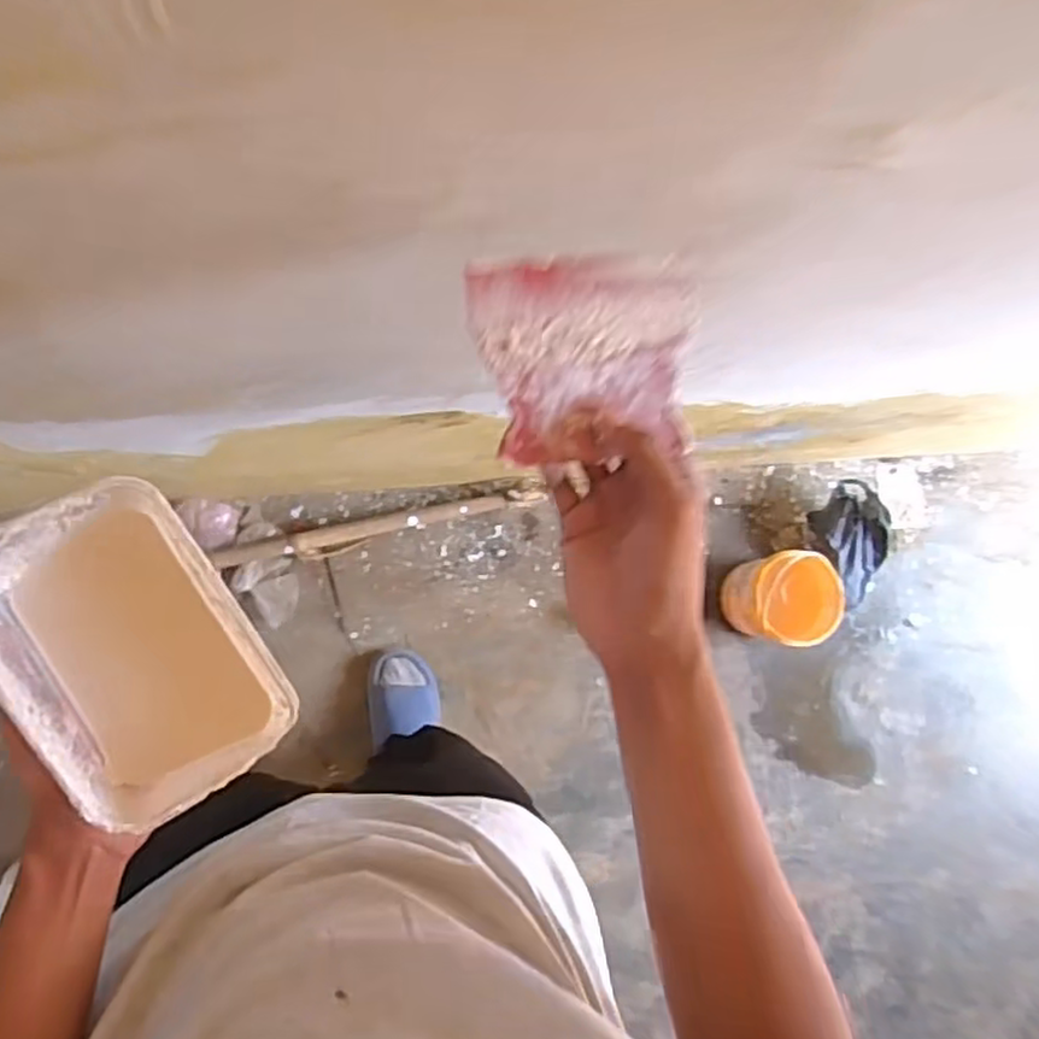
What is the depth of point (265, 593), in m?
1.442
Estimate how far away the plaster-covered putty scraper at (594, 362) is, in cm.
42.3
